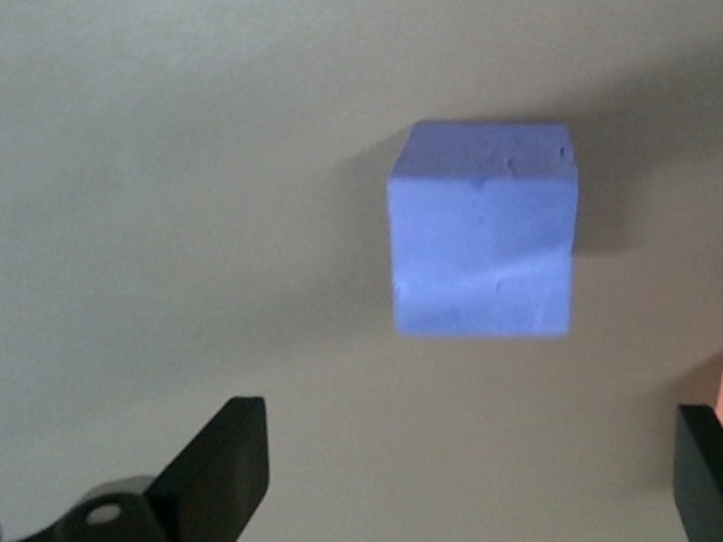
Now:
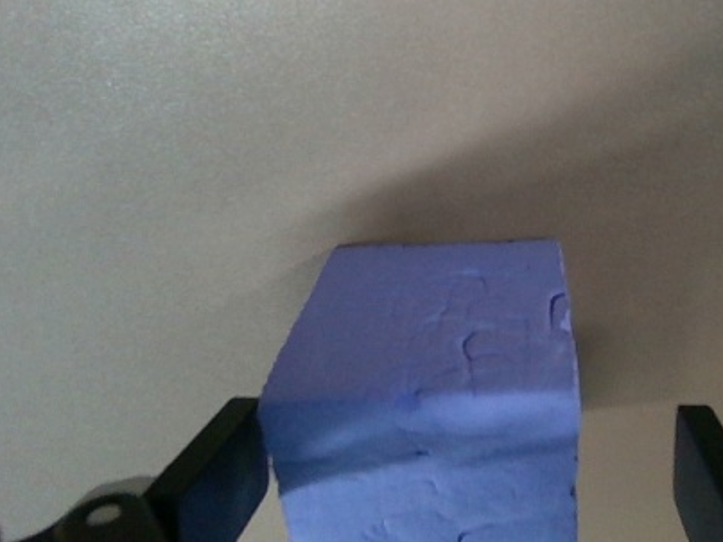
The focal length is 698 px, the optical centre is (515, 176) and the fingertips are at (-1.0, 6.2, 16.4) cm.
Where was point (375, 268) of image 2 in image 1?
[447, 131]
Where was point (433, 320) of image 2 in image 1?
[488, 153]
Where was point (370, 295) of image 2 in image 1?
[446, 142]
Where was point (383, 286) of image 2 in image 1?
[453, 138]
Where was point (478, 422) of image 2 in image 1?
[517, 198]
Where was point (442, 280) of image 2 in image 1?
[490, 137]
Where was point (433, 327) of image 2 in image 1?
[488, 155]
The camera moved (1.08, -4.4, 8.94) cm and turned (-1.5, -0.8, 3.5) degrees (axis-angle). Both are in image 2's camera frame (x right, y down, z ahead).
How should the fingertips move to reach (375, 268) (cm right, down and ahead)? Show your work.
In image 1: (447, 131)
Lens distortion: small
Without the rotation = (447, 131) rotated by (1.5, 0.8, -3.5) degrees = (454, 117)
Parallax in y = 117 - 268 = -151 px
Pixels from centre = 117 - 176 = -59 px
Depth = (focal length * move down - pixels from centre * move ahead) / parallax = (698 * (-4.4) - (-59) * 8.94) / (-151) = (-3071.2 - (-527.46)) / (-151) = -2543.74 / (-151) = 16.8 cm
Right of the camera = (x - centre x) * depth / focal length = (375 - 515) * 16.8 / 698 = -3.4 cm
Down from the camera = (y - centre y) * depth / focal length = (268 - 176) * 16.8 / 698 = 2.2 cm
From the fingertips = (right, down, depth) - fingertips = (-3.4, 2.2, 16.8) - (-1.0, 6.2, 16.4) = (-2.4, -4.0, 0.4) cm
If I closed now, would that point be between the fingertips? no
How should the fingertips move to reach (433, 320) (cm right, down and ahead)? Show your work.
In image 1: (488, 153)
Lens distortion: small
Without the rotation = (488, 153) rotated by (1.5, 0.8, -3.5) degrees = (496, 136)
Parallax in y = 136 - 320 = -184 px
Pixels from centre = 136 - 176 = -40 px
Depth = (focal length * move down - pixels from centre * move ahead) / parallax = (698 * (-4.4) - (-40) * 8.94) / (-184) = (-3071.2 - (-357.6)) / (-184) = -2713.6 / (-184) = 14.7 cm
Right of the camera = (x - centre x) * depth / focal length = (433 - 515) * 14.7 / 698 = -1.7 cm
Down from the camera = (y - centre y) * depth / focal length = (320 - 176) * 14.7 / 698 = 3.0 cm
From the fingertips = (right, down, depth) - fingertips = (-1.7, 3.0, 14.7) - (-1.0, 6.2, 16.4) = (-0.7, -3.2, -1.7) cm
If I closed now, would that point be between the fingertips? no
